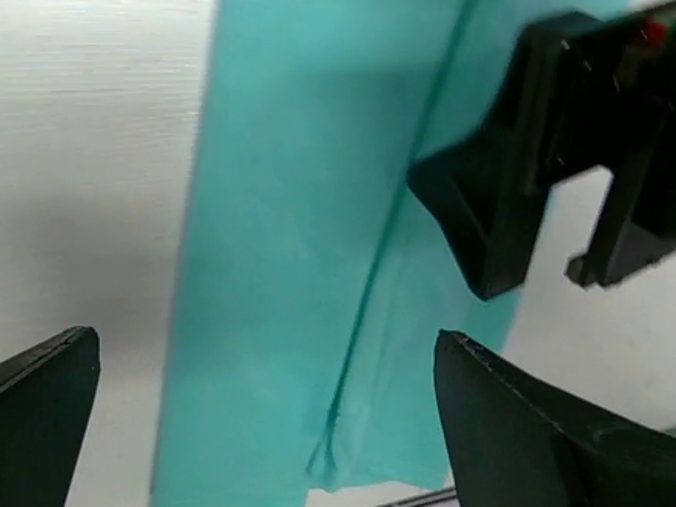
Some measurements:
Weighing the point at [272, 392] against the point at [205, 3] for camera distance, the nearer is the point at [205, 3].
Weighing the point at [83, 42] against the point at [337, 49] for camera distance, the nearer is the point at [83, 42].
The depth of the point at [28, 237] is 27.1 centimeters.
